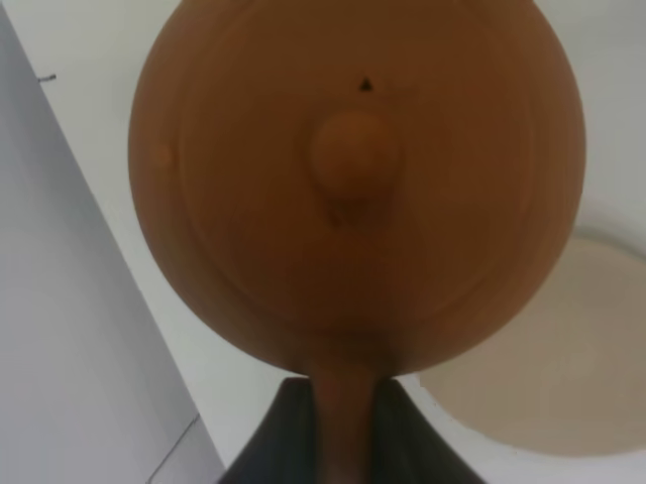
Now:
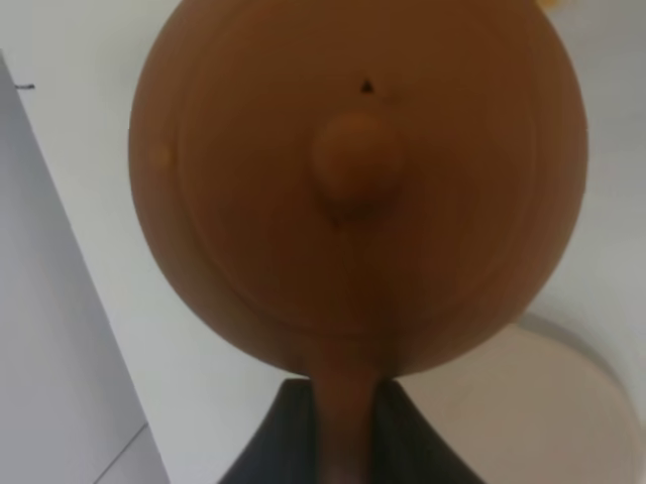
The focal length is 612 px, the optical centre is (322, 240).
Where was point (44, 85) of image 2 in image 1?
[64, 75]
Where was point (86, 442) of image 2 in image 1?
[138, 435]
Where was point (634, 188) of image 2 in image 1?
out of view
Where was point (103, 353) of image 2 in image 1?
[147, 345]
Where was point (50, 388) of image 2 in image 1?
[99, 381]
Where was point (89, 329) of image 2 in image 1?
[131, 321]
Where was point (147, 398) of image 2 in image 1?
[195, 388]
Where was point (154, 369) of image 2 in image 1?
[199, 355]
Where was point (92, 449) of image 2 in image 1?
[145, 442]
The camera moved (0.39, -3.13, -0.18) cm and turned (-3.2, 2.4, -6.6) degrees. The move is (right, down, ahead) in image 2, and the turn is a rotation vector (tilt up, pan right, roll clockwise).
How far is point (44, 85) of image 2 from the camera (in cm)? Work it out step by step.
In image 1: (64, 75)
Lens distortion: small
With the camera's turn undone = (64, 75) rotated by (3.2, -2.4, 6.6) degrees = (52, 3)
Parallax in y = 3 - 85 = -82 px
Pixels from centre = 3 - 240 = -237 px
Depth = (focal length * move down - pixels from centre * move ahead) / parallax = (612 * (-3.13) - (-237) * (-0.18)) / (-82) = (-1915.56 - 42.66) / (-82) = -1958.22 / (-82) = 23.9 cm
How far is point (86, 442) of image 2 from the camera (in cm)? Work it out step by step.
In image 1: (138, 435)
Lens distortion: small
With the camera's turn undone = (138, 435) rotated by (3.2, -2.4, 6.6) degrees = (93, 377)
Parallax in y = 377 - 442 = -65 px
Pixels from centre = 377 - 240 = 137 px
Depth = (focal length * move down - pixels from centre * move ahead) / parallax = (612 * (-3.13) - 137 * (-0.18)) / (-65) = (-1915.56 - (-24.66)) / (-65) = -1890.9 / (-65) = 29.1 cm
